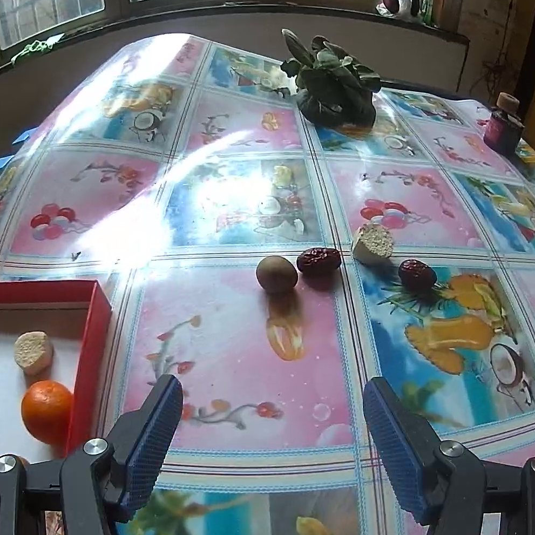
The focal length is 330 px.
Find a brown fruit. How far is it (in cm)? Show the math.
Location: (319, 260)
Endpoints: (297, 261), (341, 261)
Apparent size = 341 - 297 = 44 px
Actual size ~ 3.0 cm
Distance = focal length * actual size / apparent size = 330 * 3.0 / 44 = 22.5 cm
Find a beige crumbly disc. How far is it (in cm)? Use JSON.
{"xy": [34, 350], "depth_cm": 16.5}
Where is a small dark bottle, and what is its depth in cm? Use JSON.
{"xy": [502, 136], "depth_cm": 35.6}
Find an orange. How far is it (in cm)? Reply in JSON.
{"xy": [46, 404], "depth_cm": 13.3}
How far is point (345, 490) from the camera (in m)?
0.14
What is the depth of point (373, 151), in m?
0.34
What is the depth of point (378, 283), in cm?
22.3
